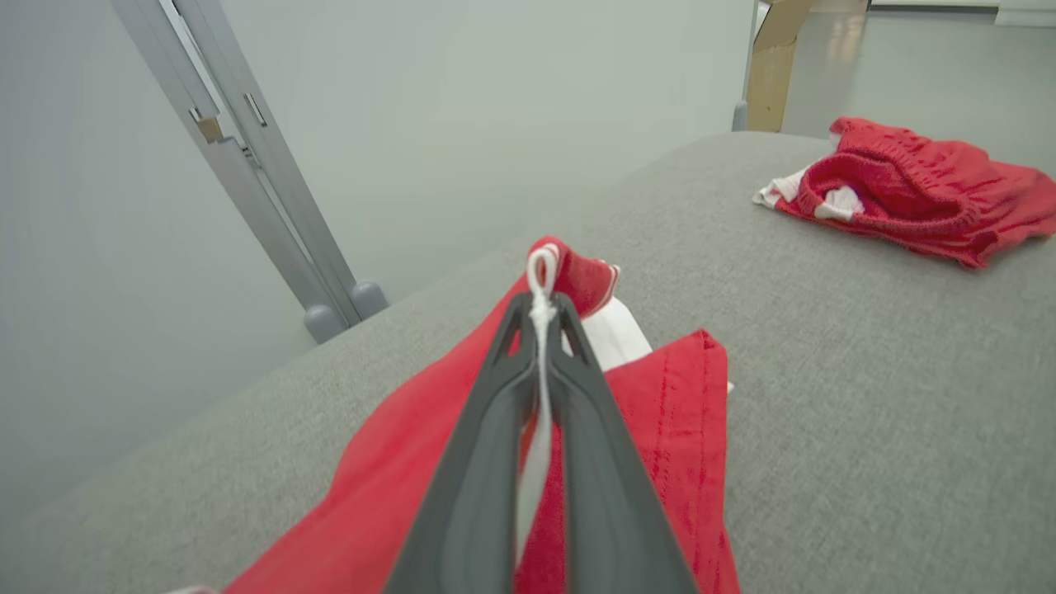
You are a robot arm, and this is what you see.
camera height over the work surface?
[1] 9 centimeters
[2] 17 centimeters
[2]

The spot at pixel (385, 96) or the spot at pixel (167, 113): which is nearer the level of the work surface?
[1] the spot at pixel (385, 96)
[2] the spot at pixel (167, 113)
[1]

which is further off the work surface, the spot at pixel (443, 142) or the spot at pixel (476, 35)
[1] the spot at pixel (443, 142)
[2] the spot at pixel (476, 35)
[2]

